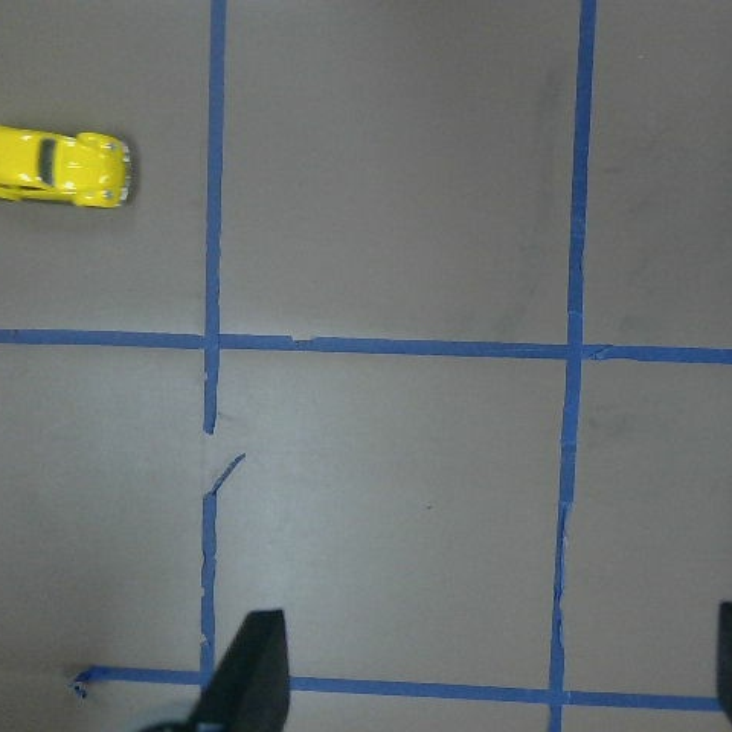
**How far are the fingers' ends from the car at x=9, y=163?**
0.449 meters

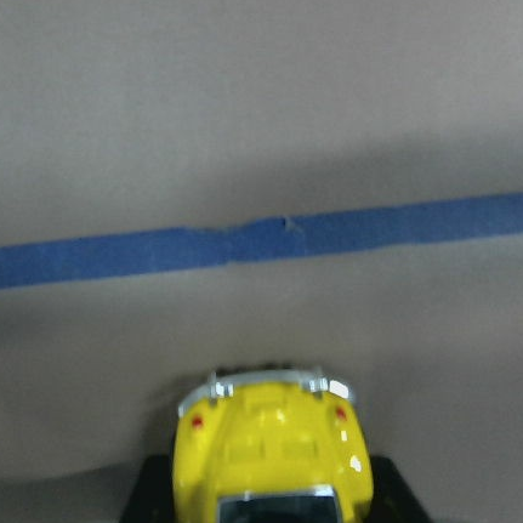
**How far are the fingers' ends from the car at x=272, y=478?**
0.037 meters

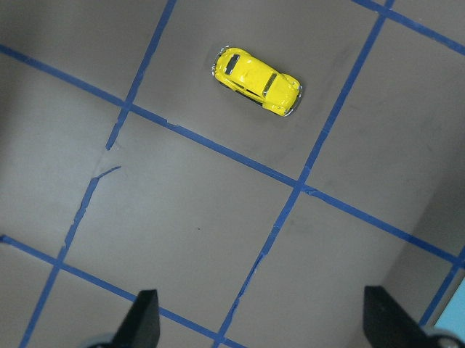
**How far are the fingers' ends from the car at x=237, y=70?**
0.298 meters

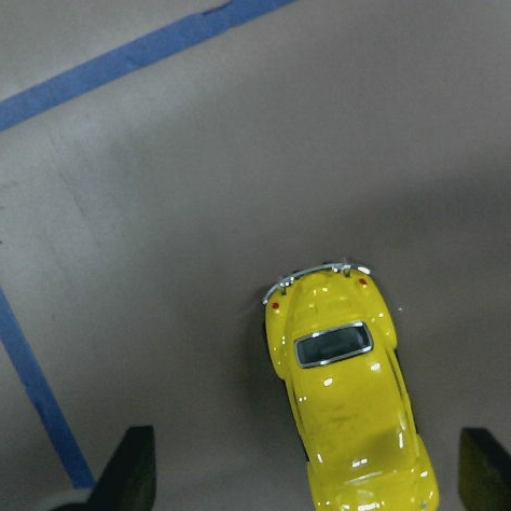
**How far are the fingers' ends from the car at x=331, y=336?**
0.035 meters

